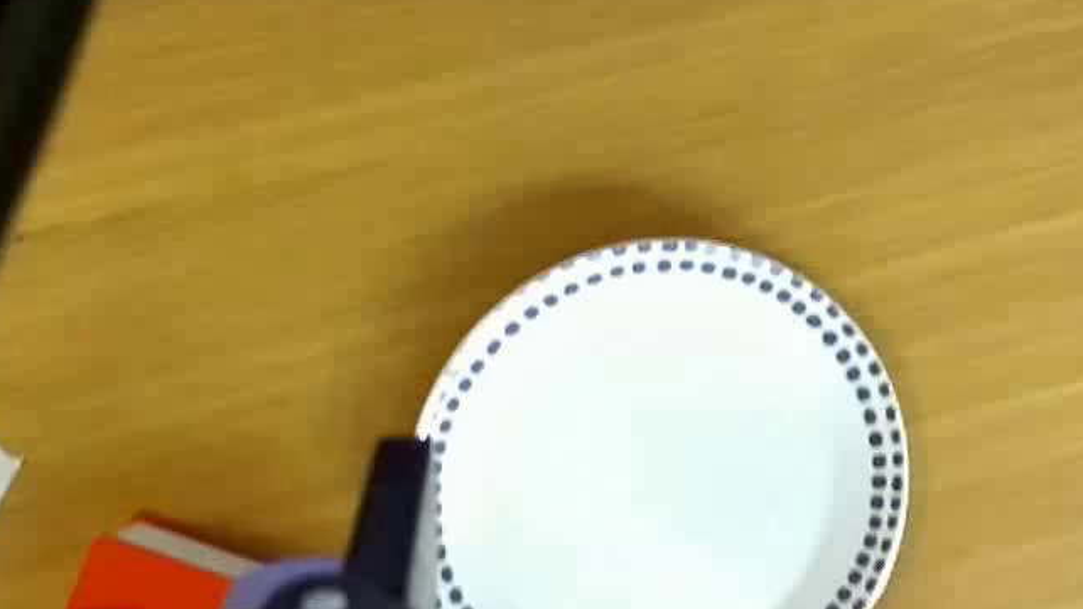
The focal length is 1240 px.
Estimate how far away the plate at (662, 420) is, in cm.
66.9
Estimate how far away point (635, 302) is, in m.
0.629
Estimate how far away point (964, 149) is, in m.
0.655
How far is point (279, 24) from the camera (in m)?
0.589
